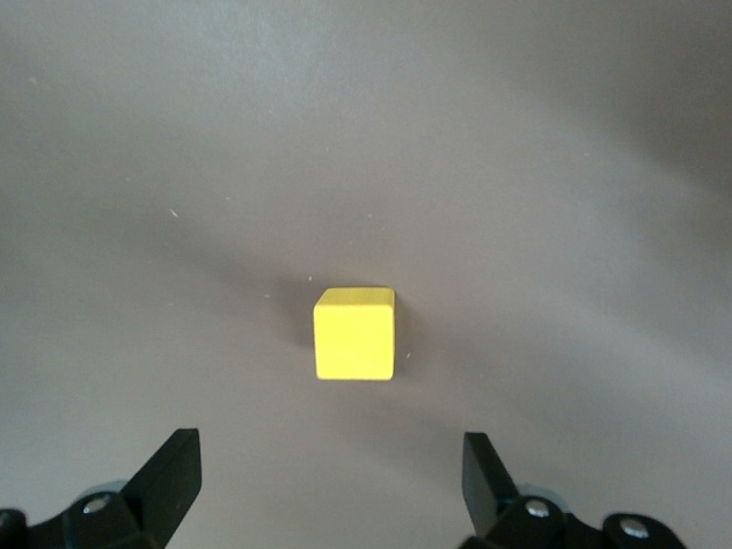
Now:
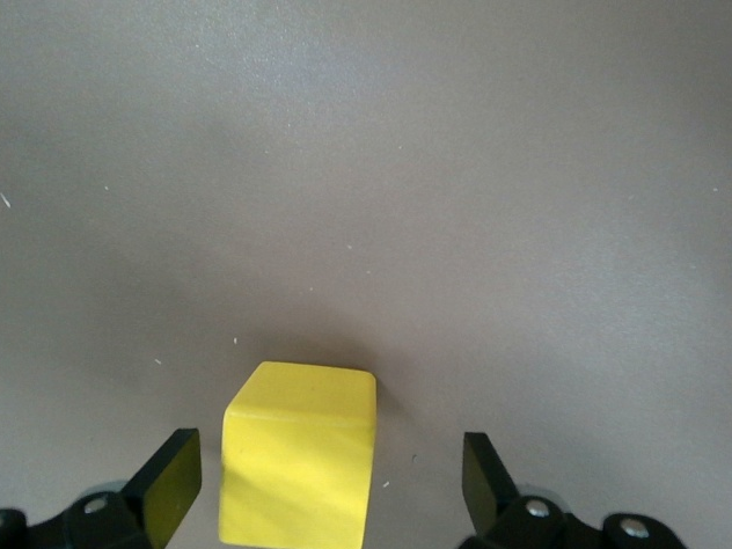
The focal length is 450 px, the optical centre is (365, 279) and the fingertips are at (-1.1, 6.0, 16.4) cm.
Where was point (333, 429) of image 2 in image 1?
[370, 311]
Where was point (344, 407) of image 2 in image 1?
[375, 301]
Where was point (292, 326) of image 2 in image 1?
[342, 265]
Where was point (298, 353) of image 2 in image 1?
[347, 281]
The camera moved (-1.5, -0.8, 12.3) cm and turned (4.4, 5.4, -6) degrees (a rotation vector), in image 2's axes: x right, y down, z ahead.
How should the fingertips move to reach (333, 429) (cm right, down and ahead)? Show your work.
Same point in image 1: (370, 311)
Lens distortion: small
Without the rotation = (370, 311) rotated by (-4.4, -5.4, 6) degrees = (322, 344)
Parallax in y = 344 − 429 = -85 px
Pixels from centre = 344 − 279 = 65 px
Depth = (focal length × move down − pixels from centre × move ahead) / parallax = (450 × (-0.8) − 65 × 12.3) / (-85) = (-360 − 799.5) / (-85) = -1159.5 / (-85) = 13.6 cm
Right of the camera = (x − centre x) × depth / focal length = (333 − 365) × 13.6 / 450 = -1.0 cm
Down from the camera = (y − centre y) × depth / focal length = (429 − 279) × 13.6 / 450 = 4.5 cm
Offset = (right, down, depth) − fingertips = (-1.0, 4.5, 13.6) − (-1.1, 6.0, 16.4) = (0.1, -1.5, -2.8) cm
If I closed now, would that point be between the fingertips? maybe
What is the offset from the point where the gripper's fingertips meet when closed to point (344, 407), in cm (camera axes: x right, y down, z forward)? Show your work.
Same point in image 1: (375, 301)
Lens distortion: small
Without the rotation = (375, 301) rotated by (-4.4, -5.4, 6) degrees = (328, 335)
Parallax in y = 335 − 407 = -72 px
Pixels from centre = 335 − 279 = 56 px
Depth = (focal length × move down − pixels from centre × move ahead) / parallax = (450 × (-0.8) − 56 × 12.3) / (-72) = (-360 − 688.8) / (-72) = -1048.8 / (-72) = 14.6 cm
Right of the camera = (x − centre x) × depth / focal length = (344 − 365) × 14.6 / 450 = -0.7 cm
Down from the camera = (y − centre y) × depth / focal length = (407 − 279) × 14.6 / 450 = 4.2 cm
Offset = (right, down, depth) − fingertips = (-0.7, 4.2, 14.6) − (-1.1, 6.0, 16.4) = (0.4, -1.8, -1.8) cm
If I closed now, would that point be between the fingertips? no
